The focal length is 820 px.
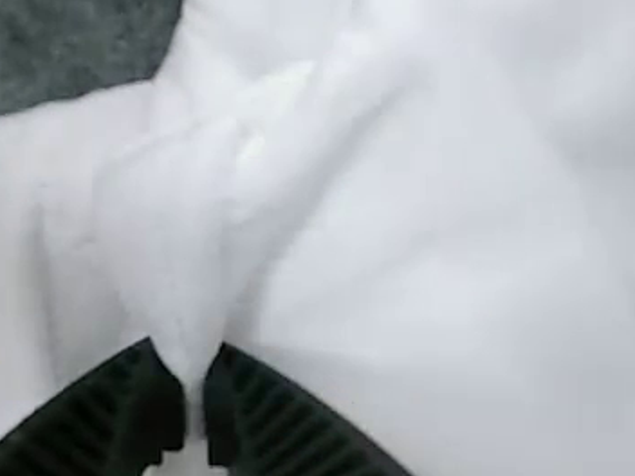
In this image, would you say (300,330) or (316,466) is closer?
(316,466)

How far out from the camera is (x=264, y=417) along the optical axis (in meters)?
0.109

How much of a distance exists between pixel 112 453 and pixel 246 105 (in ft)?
0.158

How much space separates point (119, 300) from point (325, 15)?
0.050 meters

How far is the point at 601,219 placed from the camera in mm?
121

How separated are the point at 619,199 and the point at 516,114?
0.021 m

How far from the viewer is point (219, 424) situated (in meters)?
0.112

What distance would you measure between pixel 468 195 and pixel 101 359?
60mm

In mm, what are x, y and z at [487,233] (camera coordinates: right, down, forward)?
(24, -1, 121)

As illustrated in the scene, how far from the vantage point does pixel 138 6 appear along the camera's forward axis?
0.335ft

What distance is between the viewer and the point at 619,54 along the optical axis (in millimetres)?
110

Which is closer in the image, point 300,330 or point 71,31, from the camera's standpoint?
point 71,31

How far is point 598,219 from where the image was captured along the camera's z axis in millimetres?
121

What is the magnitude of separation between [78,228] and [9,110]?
0.018m

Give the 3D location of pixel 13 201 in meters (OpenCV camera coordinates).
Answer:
(-0.042, -0.005, 0.110)

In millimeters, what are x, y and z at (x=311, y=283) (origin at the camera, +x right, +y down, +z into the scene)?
(-1, 7, 122)

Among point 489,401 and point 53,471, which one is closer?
point 53,471

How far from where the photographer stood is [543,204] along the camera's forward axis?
119 millimetres

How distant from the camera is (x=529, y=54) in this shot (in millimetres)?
109

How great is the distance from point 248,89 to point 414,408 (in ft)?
0.184

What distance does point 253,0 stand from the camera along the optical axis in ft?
0.341
